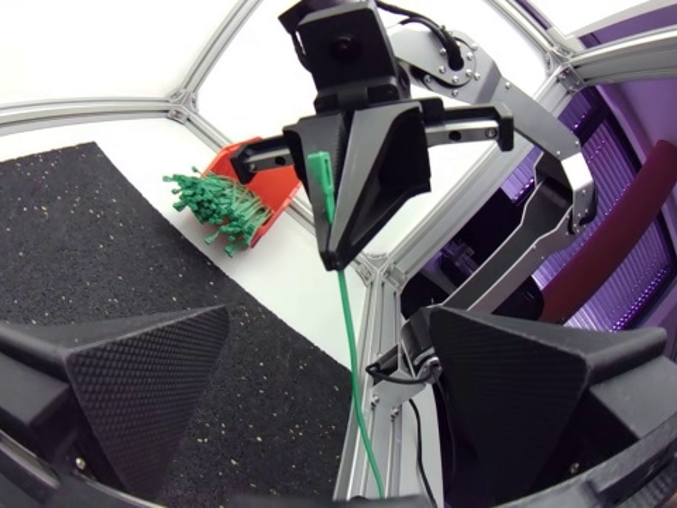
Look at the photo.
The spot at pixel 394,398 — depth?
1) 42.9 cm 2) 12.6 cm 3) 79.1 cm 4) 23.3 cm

1

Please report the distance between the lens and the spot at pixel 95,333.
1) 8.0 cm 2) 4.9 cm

2

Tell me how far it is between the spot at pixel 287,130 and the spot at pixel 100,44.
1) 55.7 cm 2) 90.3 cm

1

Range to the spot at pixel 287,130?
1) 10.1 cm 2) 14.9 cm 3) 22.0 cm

2

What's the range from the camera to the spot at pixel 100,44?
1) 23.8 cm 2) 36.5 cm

2

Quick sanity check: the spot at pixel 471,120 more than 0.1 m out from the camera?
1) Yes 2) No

1

